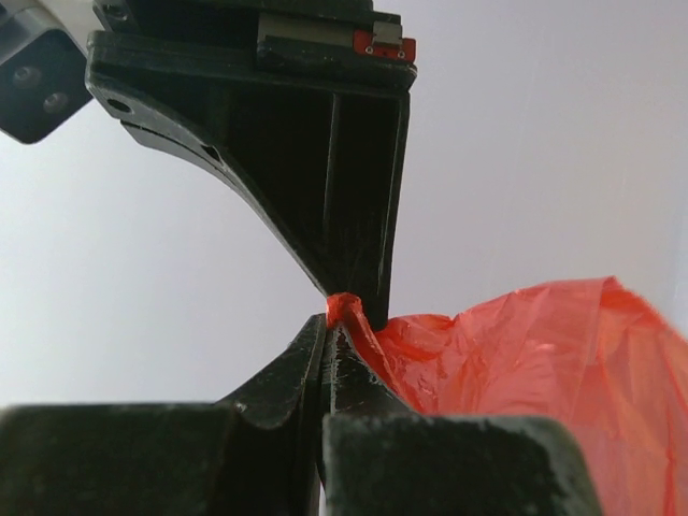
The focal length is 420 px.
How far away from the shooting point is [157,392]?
0.585m

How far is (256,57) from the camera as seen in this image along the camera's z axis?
12.7 centimetres

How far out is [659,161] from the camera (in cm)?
57.0

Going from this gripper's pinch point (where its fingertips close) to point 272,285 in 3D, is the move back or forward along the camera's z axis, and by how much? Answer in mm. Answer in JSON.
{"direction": "forward", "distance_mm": 440}

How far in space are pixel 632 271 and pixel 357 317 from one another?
563 millimetres

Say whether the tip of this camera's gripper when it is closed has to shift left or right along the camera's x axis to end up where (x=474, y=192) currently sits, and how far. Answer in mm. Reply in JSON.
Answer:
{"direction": "right", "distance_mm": 185}

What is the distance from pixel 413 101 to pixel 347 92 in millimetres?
542

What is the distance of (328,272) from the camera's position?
0.469 ft

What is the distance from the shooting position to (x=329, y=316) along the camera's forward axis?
13.8 cm

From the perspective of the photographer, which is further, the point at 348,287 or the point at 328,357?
the point at 348,287

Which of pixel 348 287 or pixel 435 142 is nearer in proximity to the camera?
pixel 348 287

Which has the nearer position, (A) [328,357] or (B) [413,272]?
(A) [328,357]

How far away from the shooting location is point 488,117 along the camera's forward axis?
611mm

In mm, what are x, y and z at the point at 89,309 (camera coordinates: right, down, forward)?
(-379, 69, 602)

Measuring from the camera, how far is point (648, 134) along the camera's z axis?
57.7cm

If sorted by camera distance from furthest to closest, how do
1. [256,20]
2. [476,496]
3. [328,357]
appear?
[256,20]
[328,357]
[476,496]

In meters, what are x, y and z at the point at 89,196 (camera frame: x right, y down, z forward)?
(-0.390, -0.097, 0.620)

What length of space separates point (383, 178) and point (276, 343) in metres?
0.476

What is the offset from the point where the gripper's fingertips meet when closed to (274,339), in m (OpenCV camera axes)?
(-0.098, 0.083, 0.434)

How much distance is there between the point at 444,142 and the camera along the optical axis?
615 mm

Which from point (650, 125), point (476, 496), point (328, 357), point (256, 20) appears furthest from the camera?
point (650, 125)

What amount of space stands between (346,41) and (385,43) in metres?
0.012

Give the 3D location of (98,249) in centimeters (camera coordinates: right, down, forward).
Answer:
(-37.1, -1.7, 61.0)

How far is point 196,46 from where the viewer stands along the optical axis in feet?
0.416

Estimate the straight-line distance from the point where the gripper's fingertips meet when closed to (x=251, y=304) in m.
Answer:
0.459

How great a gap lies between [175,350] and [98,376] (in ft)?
0.398

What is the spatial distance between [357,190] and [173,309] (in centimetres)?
52.7
